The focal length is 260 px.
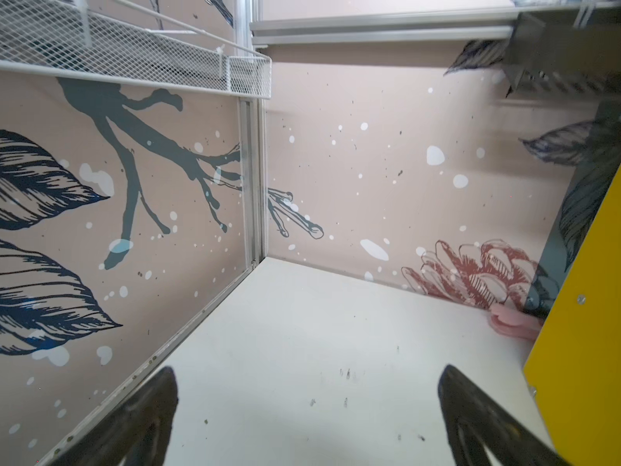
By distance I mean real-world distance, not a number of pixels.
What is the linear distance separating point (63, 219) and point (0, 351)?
12.5 centimetres

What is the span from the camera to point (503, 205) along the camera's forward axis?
459 millimetres

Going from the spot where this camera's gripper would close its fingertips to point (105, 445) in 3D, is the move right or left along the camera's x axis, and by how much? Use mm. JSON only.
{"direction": "left", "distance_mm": 47}

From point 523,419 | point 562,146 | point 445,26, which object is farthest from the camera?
point 562,146

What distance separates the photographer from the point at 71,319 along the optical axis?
29.5 cm

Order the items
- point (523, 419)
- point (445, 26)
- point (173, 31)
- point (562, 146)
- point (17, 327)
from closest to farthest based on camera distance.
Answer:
point (17, 327) < point (523, 419) < point (173, 31) < point (445, 26) < point (562, 146)

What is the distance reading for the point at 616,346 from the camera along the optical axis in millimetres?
233

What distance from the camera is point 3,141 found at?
21.9 cm

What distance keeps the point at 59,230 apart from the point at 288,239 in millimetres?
405

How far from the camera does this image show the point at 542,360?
0.332 meters

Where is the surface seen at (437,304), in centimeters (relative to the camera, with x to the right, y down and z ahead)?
(23.3, 12.2, 48.8)

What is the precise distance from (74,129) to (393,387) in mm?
457

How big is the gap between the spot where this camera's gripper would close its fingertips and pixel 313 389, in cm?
26.9

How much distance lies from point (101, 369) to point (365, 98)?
553 millimetres

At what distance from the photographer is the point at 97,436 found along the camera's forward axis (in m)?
0.065

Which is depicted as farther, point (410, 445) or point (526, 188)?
point (526, 188)

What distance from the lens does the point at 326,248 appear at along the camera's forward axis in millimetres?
591

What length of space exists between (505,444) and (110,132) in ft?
1.308

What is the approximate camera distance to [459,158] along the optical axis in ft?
1.494

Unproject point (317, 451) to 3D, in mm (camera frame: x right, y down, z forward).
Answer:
(7, 207, 271)

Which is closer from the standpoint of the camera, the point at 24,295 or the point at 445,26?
the point at 24,295

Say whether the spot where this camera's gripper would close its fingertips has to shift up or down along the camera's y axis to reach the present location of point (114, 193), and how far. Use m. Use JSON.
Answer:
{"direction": "up", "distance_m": 0.094}

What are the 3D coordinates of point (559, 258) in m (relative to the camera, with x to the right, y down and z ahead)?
(0.425, 0.040, 0.457)

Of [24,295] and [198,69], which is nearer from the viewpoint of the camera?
[24,295]

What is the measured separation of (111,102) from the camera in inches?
11.62

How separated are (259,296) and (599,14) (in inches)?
22.65

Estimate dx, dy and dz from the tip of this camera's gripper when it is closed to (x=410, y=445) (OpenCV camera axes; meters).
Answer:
(0.107, 0.159, 0.187)
